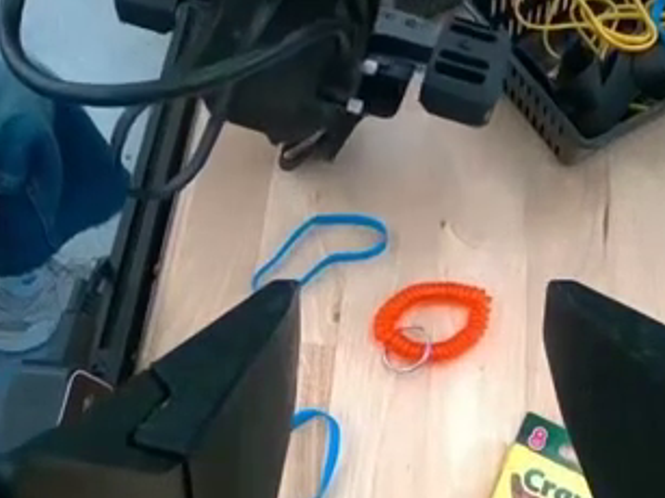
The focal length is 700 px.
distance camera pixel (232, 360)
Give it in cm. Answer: Roughly 7.8cm
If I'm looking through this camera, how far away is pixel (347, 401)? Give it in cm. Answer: Roughly 34.7cm
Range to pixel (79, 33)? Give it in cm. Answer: Roughly 145.0cm
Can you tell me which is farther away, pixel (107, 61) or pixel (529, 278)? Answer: Pixel (107, 61)
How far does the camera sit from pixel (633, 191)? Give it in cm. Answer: Roughly 38.0cm
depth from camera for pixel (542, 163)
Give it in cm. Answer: Roughly 38.9cm
